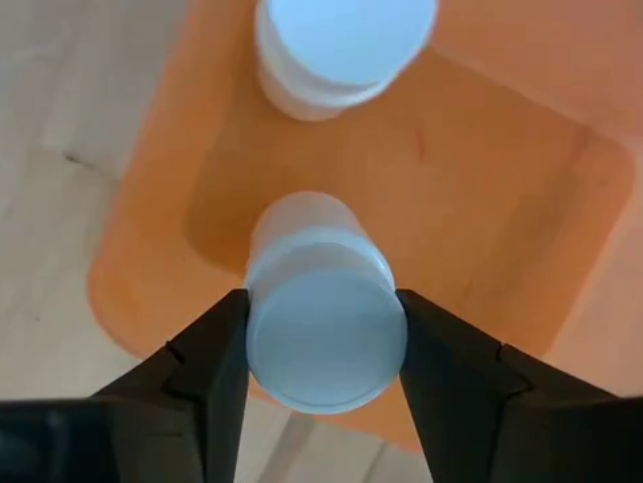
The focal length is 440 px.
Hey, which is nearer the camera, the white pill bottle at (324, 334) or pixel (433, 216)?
white pill bottle at (324, 334)

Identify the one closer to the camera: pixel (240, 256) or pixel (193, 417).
pixel (193, 417)

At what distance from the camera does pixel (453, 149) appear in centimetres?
17.2

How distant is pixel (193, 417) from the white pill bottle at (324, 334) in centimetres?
3.7

